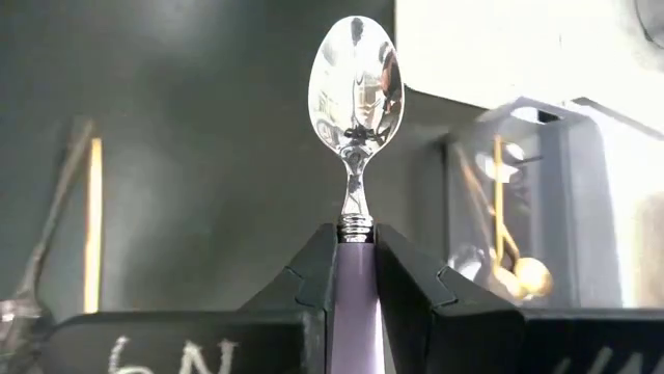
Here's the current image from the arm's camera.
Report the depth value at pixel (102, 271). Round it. 22 centimetres.
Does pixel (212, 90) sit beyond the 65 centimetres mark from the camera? No.
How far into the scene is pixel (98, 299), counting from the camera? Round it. 22 centimetres.
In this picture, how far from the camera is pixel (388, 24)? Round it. 35 centimetres.
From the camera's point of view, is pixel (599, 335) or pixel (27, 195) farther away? Pixel (27, 195).
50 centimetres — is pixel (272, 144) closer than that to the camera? Yes.
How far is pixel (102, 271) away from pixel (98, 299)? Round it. 2 centimetres.
